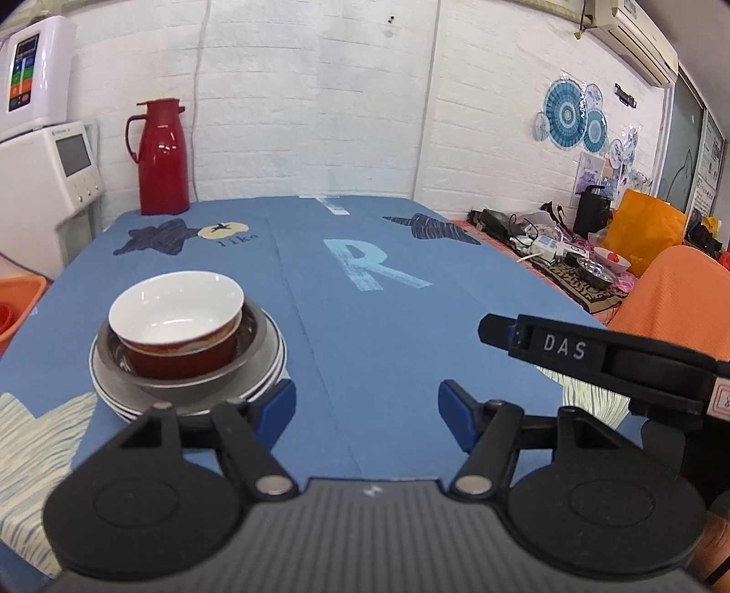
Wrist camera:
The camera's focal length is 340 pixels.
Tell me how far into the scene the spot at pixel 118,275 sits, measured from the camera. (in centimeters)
41.3 centimeters
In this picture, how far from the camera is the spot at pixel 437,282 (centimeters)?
51.1 centimeters
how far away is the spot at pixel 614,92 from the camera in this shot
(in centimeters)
110.9 centimeters
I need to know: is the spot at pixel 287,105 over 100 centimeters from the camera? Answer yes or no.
no
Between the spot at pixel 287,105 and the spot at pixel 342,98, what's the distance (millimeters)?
153 millimeters
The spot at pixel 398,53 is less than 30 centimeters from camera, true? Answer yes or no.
no
